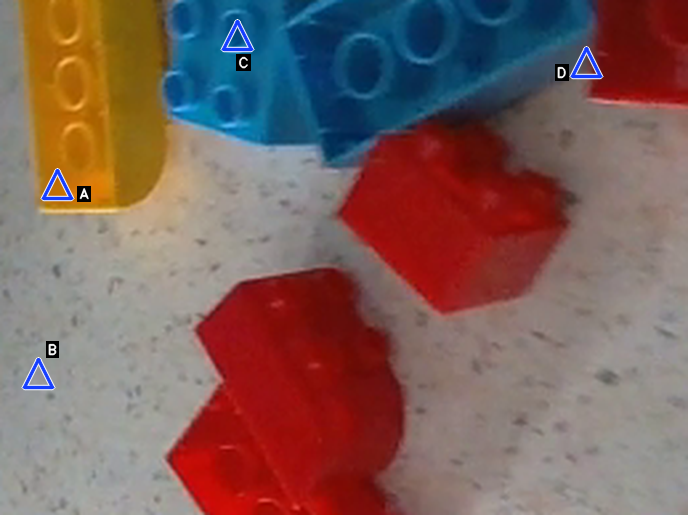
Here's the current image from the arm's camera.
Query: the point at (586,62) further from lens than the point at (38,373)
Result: No
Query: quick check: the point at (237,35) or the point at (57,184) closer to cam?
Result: point at (237,35)
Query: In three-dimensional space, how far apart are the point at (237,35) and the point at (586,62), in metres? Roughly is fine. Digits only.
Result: 0.08
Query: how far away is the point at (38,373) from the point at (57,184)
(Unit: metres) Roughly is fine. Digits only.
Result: 0.08
